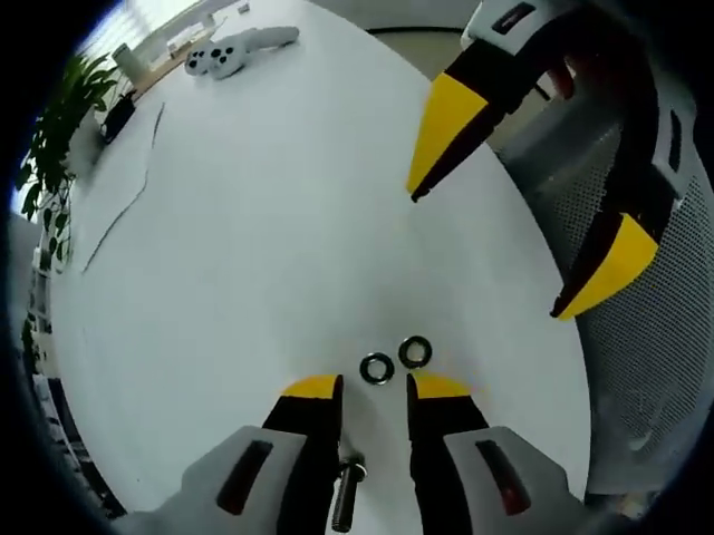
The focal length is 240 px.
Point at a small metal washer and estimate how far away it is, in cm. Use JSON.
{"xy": [375, 357], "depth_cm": 13.0}
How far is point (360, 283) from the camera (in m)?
0.138
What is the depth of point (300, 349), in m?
0.132
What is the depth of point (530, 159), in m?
0.135
